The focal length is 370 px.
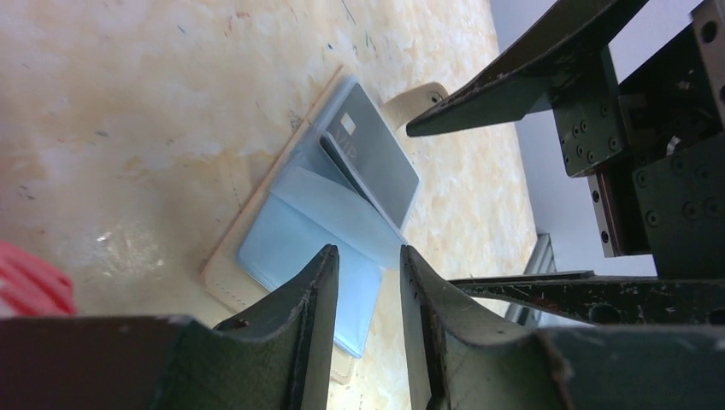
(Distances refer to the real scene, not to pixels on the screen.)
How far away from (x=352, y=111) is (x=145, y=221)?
0.410 feet

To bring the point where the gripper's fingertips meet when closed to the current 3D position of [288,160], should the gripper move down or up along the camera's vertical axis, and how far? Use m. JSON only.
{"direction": "up", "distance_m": 0.041}

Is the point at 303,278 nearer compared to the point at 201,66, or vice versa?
the point at 303,278

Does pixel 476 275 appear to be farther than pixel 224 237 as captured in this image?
Yes

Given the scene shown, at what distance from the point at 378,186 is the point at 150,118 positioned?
12.8 centimetres

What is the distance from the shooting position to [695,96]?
12.9cm

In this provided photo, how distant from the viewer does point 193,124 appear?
0.486ft

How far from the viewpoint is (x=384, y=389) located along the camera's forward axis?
0.230 metres

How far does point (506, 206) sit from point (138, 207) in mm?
440

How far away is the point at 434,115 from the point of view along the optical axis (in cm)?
18.0

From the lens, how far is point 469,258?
0.364m

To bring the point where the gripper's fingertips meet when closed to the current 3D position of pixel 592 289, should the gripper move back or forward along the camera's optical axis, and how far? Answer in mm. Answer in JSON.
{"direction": "back", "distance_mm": 23}

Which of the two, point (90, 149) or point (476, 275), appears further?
point (476, 275)

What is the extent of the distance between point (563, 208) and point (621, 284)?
579mm

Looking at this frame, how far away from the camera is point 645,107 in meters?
0.146

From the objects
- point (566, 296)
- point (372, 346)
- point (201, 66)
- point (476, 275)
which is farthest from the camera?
point (476, 275)

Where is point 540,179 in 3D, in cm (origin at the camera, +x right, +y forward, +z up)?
(29.9, 63.9, 4.4)

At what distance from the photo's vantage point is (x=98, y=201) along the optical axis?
119 mm

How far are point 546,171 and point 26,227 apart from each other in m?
0.665

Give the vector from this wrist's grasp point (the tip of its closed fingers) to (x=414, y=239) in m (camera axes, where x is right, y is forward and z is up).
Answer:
(0.035, 0.131, -0.007)

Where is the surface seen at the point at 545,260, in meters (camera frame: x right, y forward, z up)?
(0.298, 0.620, -0.094)

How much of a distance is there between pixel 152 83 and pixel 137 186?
40 mm

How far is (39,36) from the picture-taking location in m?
0.111

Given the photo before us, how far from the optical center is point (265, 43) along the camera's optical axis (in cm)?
18.3

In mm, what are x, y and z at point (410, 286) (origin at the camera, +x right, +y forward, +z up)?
(12, 105, -23)

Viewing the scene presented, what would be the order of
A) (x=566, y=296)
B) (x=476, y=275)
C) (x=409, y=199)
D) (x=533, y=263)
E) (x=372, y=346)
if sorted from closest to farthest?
(x=566, y=296) < (x=372, y=346) < (x=409, y=199) < (x=476, y=275) < (x=533, y=263)

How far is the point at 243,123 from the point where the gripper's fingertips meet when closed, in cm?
8.2
